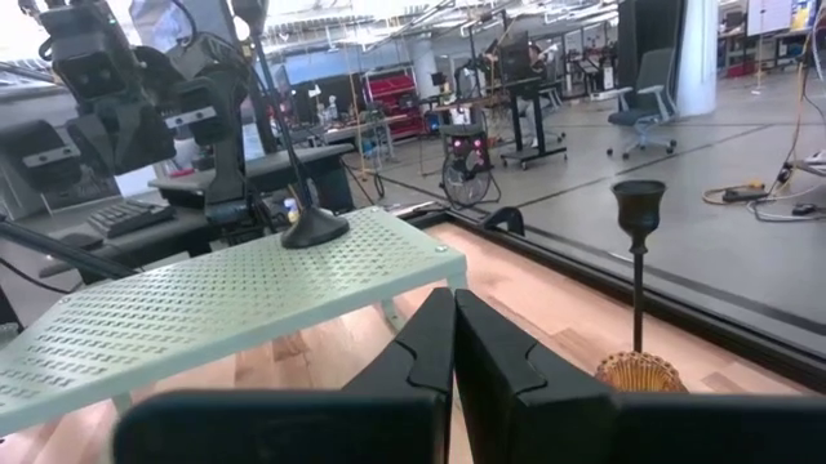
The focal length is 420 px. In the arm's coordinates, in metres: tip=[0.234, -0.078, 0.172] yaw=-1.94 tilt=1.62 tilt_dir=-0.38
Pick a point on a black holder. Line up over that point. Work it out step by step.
Black holder: at (638, 193)
Where the gripper would land: below the image
Offset right in the image ≈ 0.123 m
Offset up in the image ≈ 0.153 m
Image right, in the arm's axes = (cos(yaw), sin(yaw)) = (cos(-1.94), sin(-1.94)) = (-0.361, -0.933)
Image up, in the arm's axes = (-sin(yaw), cos(yaw)) = (0.933, -0.361)
Move = offset right × image right + offset up × image up = 0.123 × (-0.361, -0.933) + 0.153 × (0.933, -0.361) = (0.098, -0.170) m
New position = tip + move = (0.234, -0.078) + (0.098, -0.170) = (0.332, -0.248) m
Distance to move = √(0.098² + (-0.170)²) = 0.196 m
Lined up to begin with (within 0.02 m)? 0.196 ≥ 0.02, so no
